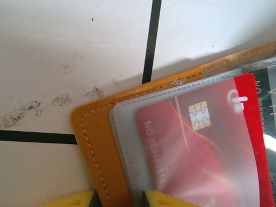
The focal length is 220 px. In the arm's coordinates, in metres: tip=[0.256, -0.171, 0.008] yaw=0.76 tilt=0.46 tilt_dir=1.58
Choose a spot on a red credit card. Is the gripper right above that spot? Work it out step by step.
Red credit card: at (202, 157)
Spot straight below the gripper: (119, 200)
Gap right in the image ~ 0.035 m
Gap up in the image ~ 0.018 m
Image right, in the arm's axes = (cos(yaw), sin(yaw)) = (cos(0.76), sin(0.76)) = (0.725, 0.689)
Image up, in the arm's axes = (-sin(yaw), cos(yaw)) = (-0.689, 0.725)
Move = gap right * image right + gap up * image up = 0.035 * (0.725, 0.689) + 0.018 * (-0.689, 0.725) = (0.013, 0.037) m
New position = tip + move = (0.256, -0.171) + (0.013, 0.037) = (0.269, -0.134) m
Distance to move = sqrt(0.013**2 + 0.037**2) = 0.039 m
Lined up (within 0.02 m)? 0.039 >= 0.02, so no
